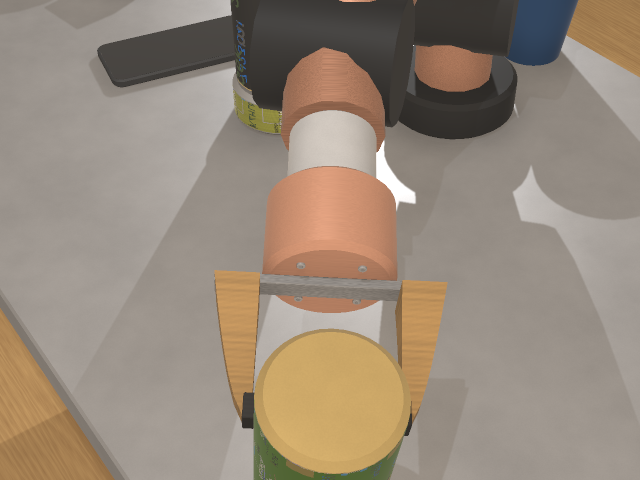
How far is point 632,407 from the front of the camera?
2.080 ft

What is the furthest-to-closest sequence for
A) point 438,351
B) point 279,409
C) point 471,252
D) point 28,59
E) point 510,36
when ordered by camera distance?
point 28,59 → point 510,36 → point 471,252 → point 438,351 → point 279,409

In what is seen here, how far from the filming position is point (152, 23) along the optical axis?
0.993 m

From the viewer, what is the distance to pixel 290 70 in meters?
0.633

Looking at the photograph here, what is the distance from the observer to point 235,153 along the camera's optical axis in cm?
83.4

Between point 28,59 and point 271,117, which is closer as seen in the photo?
point 271,117

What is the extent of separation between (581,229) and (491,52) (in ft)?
0.530

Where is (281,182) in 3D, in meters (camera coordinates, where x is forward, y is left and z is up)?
(0.574, 0.022, 0.033)

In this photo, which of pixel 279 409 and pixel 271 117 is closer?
pixel 279 409

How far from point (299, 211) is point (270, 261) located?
0.032 m

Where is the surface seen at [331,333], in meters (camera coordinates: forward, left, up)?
(0.486, -0.006, -0.045)

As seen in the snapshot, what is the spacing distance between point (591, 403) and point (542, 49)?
394mm

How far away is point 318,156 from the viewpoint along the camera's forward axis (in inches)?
22.98

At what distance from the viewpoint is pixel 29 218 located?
77.6 cm

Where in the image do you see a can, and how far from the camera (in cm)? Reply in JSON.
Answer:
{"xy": [329, 409], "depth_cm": 46.3}

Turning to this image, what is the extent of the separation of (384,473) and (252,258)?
0.941ft

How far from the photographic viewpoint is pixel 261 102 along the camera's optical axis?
0.662m

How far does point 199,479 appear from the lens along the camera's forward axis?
23.53 inches
